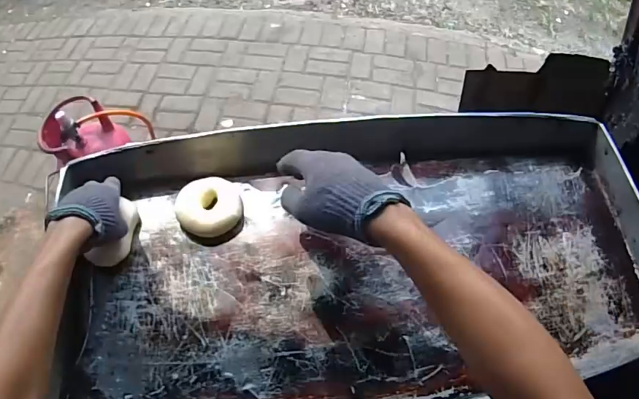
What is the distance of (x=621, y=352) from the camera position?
18.23 inches

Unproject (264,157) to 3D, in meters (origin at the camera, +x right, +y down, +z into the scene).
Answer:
(-0.075, -0.058, 0.608)

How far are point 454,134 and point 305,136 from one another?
8.41 inches

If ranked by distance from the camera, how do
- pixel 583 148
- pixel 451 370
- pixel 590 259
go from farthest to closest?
1. pixel 583 148
2. pixel 590 259
3. pixel 451 370

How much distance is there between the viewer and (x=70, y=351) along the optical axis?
47.0cm

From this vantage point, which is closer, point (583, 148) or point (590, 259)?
point (590, 259)

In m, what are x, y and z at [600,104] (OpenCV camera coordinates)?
(0.480, -0.164, 0.647)

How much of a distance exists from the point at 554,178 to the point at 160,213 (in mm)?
574

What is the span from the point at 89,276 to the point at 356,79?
1782 millimetres

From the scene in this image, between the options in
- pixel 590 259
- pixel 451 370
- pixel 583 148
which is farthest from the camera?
pixel 583 148

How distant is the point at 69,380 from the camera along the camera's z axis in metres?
0.453

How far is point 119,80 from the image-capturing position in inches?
83.85

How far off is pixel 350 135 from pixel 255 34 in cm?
193.2

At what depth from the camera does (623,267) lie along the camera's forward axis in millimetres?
532

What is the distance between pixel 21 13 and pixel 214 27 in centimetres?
178.7

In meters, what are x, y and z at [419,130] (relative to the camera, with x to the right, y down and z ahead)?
(0.141, -0.097, 0.617)

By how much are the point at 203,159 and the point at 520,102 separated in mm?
495

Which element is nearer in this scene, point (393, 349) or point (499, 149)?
point (393, 349)

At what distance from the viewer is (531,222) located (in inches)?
22.55

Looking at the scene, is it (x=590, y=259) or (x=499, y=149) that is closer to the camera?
(x=590, y=259)

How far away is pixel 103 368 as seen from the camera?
18.27 inches

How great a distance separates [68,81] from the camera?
2245 mm

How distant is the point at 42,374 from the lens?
31.3 centimetres
